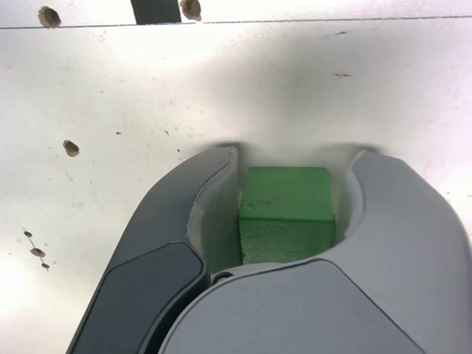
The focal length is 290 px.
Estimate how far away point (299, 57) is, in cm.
12.0
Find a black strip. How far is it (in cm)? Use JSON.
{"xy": [146, 15], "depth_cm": 11.9}
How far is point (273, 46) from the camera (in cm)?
11.9
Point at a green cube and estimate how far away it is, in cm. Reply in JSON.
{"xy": [287, 220], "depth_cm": 11.7}
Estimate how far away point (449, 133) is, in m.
0.128
